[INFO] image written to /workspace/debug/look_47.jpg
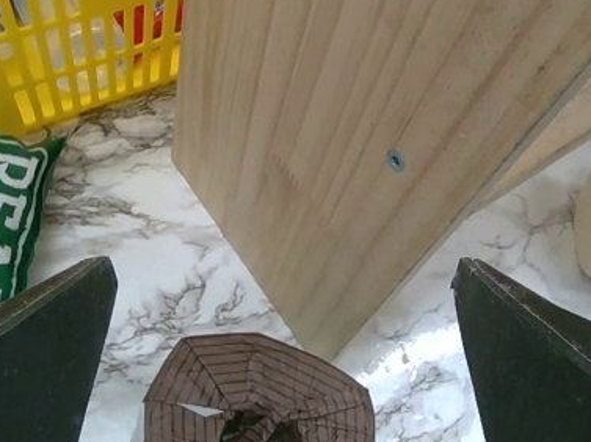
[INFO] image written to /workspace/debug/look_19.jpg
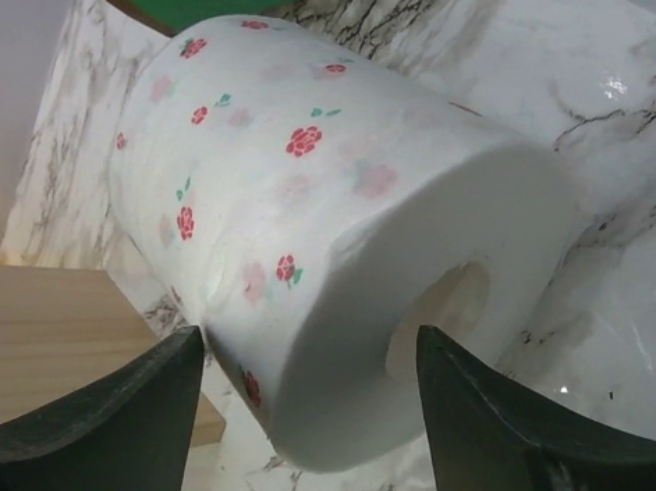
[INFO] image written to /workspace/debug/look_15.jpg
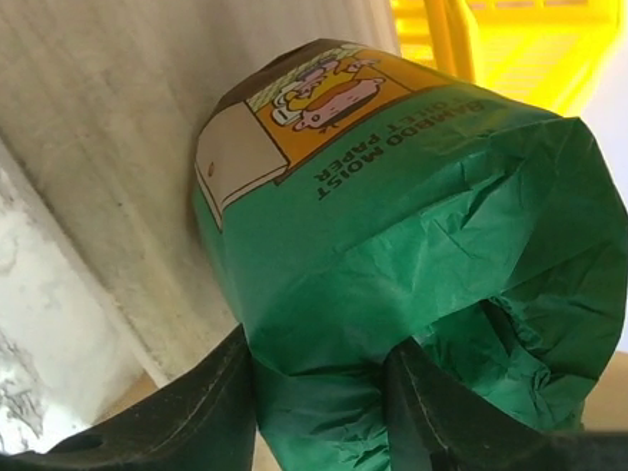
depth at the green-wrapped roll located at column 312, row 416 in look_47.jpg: 12 in
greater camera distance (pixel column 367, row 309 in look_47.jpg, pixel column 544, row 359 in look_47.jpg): Pixel column 367, row 309 in look_47.jpg
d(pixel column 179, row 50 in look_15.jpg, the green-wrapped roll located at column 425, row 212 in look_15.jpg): 5 in
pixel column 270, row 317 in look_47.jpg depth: 17 in
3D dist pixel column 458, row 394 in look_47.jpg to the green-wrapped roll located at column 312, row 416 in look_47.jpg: 7 in
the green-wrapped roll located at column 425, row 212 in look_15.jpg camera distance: 4 in
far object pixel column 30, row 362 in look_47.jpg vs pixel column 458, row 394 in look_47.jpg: Pixel column 458, row 394 in look_47.jpg
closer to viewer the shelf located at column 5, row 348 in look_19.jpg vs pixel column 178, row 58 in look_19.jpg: Pixel column 178, row 58 in look_19.jpg
